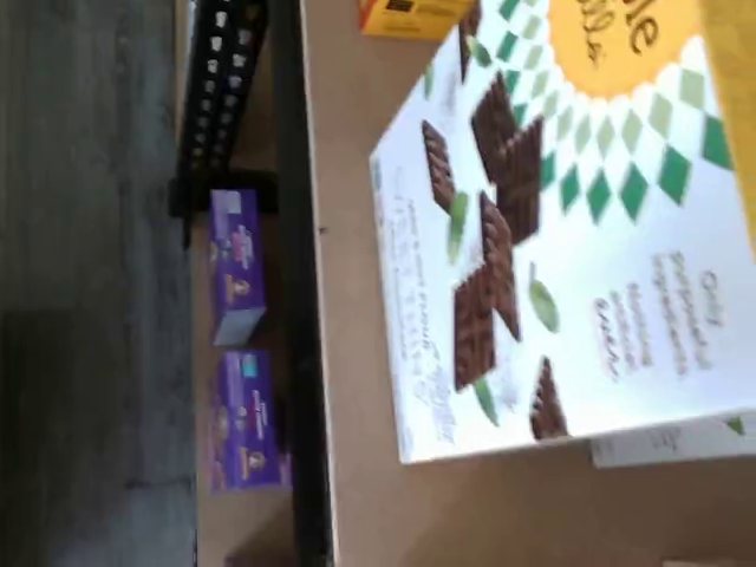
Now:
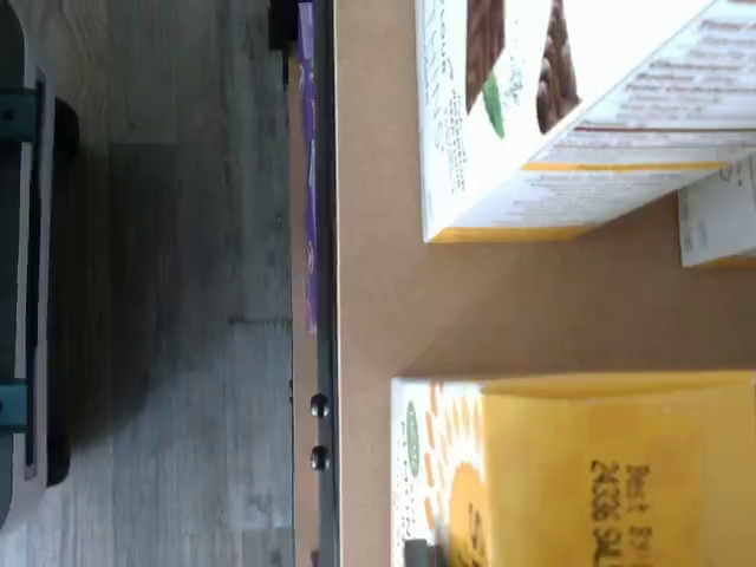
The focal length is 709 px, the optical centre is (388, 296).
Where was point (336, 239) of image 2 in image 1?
[329, 466]
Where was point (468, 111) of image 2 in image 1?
[457, 390]
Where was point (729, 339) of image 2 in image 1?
[635, 525]
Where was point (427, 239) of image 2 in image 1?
[404, 461]
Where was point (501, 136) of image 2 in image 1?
[495, 425]
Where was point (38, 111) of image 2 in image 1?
out of view
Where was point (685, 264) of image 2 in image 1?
[597, 464]
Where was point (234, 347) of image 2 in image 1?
[132, 514]
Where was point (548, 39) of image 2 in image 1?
[539, 385]
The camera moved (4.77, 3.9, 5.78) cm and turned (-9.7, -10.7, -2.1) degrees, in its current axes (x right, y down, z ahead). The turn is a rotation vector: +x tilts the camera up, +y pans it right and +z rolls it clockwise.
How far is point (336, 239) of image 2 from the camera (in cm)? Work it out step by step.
Match in image 1: (329, 466)
Lens distortion: small
Corrected for the turn = (329, 466) rotated by (9.7, 10.7, 2.1) degrees = (458, 343)
Shift in x = 458 - 336 = 122 px
Pixels from centre = 458 - 388 = 70 px
Depth = (focal length * move right - pixels from centre * move ahead) / shift = (709 * 4.77 - 70 * 5.78) / 122 = (3381.93 - 404.6) / 122 = 2977.33 / 122 = 24.4 cm
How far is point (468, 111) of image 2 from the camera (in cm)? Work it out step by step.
Match in image 1: (457, 390)
Lens distortion: small
Corrected for the turn = (457, 390) rotated by (9.7, 10.7, 2.1) degrees = (592, 275)
Shift in y = 275 - 111 = 164 px
Pixels from centre = 275 - 296 = -21 px
Depth = (focal length * move down - pixels from centre * move ahead) / shift = (709 * 3.9 - (-21) * 5.78) / 164 = (2765.1 - (-121.38)) / 164 = 2886.48 / 164 = 17.6 cm
